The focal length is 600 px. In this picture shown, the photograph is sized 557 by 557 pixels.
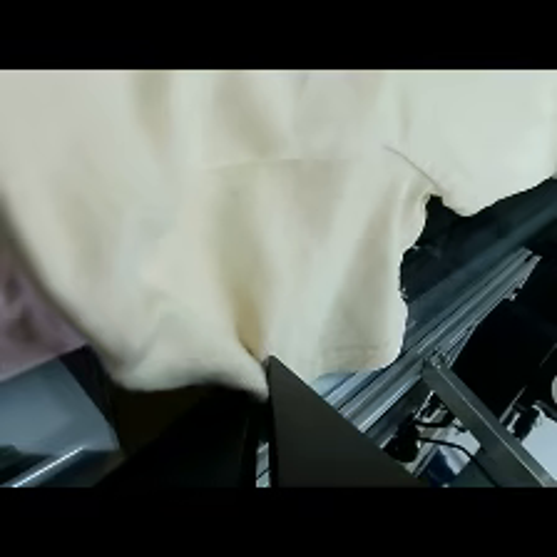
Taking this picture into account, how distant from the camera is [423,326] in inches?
19.80

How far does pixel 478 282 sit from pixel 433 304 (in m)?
0.113

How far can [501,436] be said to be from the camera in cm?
46.8

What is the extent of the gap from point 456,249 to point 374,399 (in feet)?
0.429

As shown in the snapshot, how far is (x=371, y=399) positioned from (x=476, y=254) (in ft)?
0.506

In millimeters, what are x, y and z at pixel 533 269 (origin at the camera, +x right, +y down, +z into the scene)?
(341, -23, 744)

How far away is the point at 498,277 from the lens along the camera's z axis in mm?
638

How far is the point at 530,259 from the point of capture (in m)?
0.725

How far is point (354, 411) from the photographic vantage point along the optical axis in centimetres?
44.3

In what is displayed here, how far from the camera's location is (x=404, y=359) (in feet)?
1.624

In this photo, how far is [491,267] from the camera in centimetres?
58.0

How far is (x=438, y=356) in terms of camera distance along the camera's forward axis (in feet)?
1.755

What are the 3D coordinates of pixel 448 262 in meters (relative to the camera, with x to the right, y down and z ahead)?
(0.145, -0.020, 0.457)

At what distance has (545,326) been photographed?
62.3 cm

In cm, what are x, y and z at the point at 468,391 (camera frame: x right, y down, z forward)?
(17.7, 8.8, 50.6)

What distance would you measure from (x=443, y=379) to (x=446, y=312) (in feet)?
0.205
